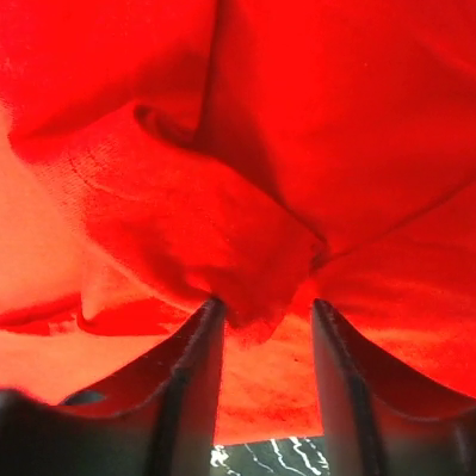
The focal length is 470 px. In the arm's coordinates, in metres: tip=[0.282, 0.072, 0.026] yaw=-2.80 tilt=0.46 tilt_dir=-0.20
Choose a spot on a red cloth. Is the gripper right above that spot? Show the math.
Red cloth: at (403, 141)
Spot straight below the gripper: (266, 309)
Gap right in the image: about 0.032 m
Gap up in the image: about 0.059 m
Image right, in the arm's axes = (cos(yaw), sin(yaw)) = (cos(-2.80), sin(-2.80)) = (-0.942, -0.335)
Image up, in the arm's axes = (-sin(yaw), cos(yaw)) = (0.335, -0.942)
Move = gap right * image right + gap up * image up = 0.032 * (-0.942, -0.335) + 0.059 * (0.335, -0.942) = (-0.010, -0.066) m
New position = tip + move = (0.282, 0.072) + (-0.010, -0.066) = (0.272, 0.006) m
Length of the move = sqrt((-0.010)^2 + (-0.066)^2) = 0.067 m
Lined up (within 0.02 m)? 0.067 >= 0.02, so no
